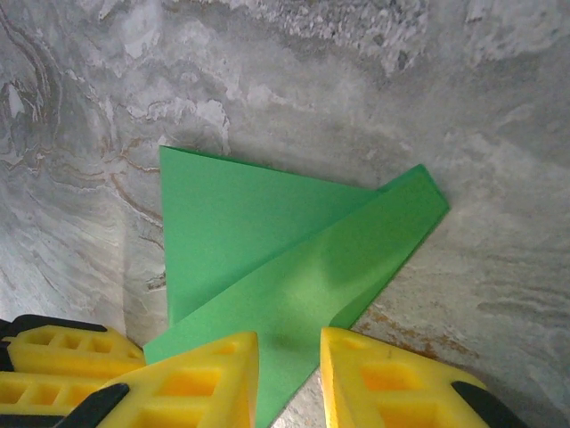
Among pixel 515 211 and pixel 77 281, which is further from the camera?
pixel 77 281

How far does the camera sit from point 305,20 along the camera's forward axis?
3.14 inches

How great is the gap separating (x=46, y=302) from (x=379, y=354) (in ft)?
0.827

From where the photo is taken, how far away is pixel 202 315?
123 mm

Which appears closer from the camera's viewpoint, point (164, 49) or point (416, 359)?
point (416, 359)

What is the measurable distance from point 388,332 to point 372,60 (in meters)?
0.062

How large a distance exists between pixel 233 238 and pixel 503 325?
7.3 centimetres

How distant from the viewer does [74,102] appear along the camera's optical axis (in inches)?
6.11

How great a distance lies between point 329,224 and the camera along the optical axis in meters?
0.085

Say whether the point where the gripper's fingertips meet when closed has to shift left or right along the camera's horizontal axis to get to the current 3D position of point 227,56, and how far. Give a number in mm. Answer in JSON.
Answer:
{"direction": "left", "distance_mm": 17}

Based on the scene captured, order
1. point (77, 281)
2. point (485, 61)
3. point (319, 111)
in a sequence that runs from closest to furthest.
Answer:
point (485, 61) → point (319, 111) → point (77, 281)

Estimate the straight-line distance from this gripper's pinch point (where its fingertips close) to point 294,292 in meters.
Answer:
0.014

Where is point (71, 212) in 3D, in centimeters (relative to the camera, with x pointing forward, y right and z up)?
(18.2, -11.3, 0.1)

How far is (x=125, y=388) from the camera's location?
0.205 ft

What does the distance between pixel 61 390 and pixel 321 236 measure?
0.391ft

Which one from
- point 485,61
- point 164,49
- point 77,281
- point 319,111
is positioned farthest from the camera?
point 77,281

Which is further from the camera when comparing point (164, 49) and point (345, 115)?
point (164, 49)

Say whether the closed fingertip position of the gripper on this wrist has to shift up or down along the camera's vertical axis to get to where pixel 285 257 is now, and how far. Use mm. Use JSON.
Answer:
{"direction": "up", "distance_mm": 24}

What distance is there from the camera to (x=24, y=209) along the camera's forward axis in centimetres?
22.7

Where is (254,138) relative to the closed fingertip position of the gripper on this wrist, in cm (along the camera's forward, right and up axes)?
(0.3, -1.0, 5.6)

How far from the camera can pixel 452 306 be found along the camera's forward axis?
0.241ft

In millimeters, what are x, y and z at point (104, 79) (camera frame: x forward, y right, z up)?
(136, -72, 53)

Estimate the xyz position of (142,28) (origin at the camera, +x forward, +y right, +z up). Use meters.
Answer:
(0.116, -0.048, 0.063)

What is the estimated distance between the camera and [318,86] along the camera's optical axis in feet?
0.267

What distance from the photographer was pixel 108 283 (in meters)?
0.173

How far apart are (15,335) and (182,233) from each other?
96mm

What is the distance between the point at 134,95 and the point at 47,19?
0.072m
